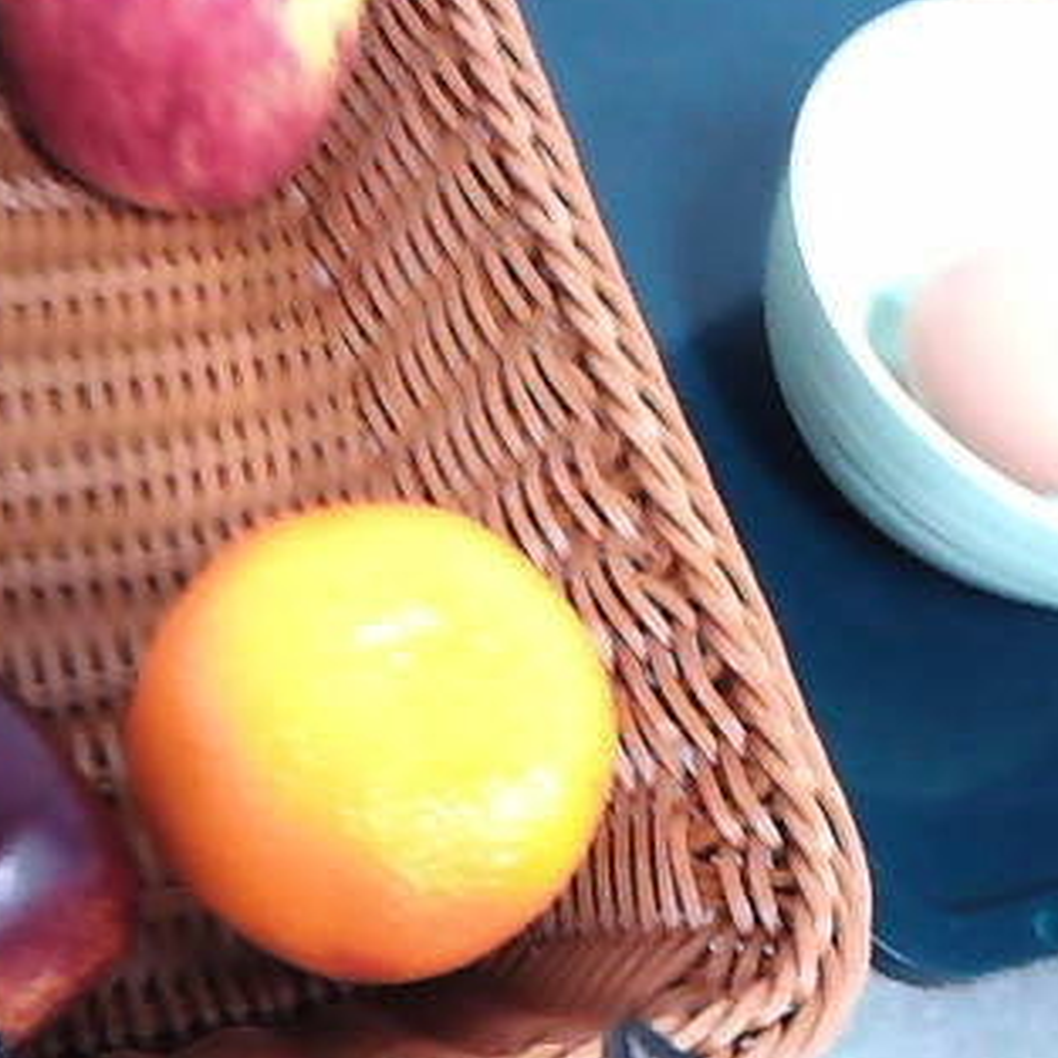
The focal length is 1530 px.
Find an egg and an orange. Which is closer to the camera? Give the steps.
Egg: at (1036, 343), depth ≈ 35.8 cm
Orange: at (376, 725), depth ≈ 22.3 cm
Depths: 22.3 < 35.8
Closer: orange
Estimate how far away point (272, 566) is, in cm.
23.8
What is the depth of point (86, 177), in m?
0.307
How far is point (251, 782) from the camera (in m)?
0.223
